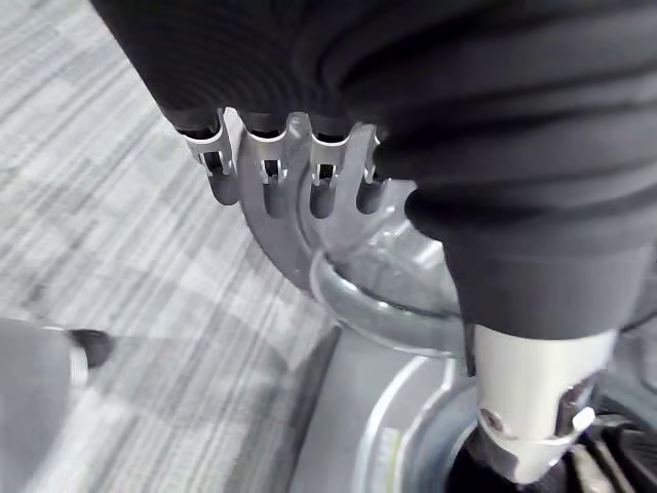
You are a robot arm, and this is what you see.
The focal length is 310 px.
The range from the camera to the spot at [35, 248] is 48.0 cm.
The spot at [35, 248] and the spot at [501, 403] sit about 65.0 cm from each other.
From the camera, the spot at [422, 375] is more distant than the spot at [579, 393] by 41.5 cm.
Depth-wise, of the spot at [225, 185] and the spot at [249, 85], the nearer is the spot at [249, 85].
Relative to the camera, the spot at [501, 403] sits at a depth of 7.7 cm.
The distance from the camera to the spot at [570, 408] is 6.9 cm.
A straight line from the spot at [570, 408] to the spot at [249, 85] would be 9.9 cm long.
